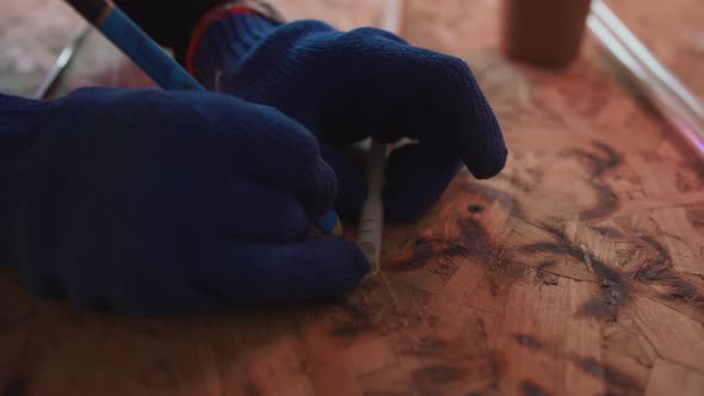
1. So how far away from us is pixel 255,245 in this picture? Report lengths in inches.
Approx. 15.1 inches
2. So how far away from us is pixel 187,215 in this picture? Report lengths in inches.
Approx. 14.8 inches
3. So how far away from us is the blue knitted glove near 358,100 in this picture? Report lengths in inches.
Approx. 17.5 inches
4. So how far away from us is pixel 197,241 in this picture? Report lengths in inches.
Approx. 14.8 inches
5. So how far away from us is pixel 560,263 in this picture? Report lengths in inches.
Approx. 17.1 inches
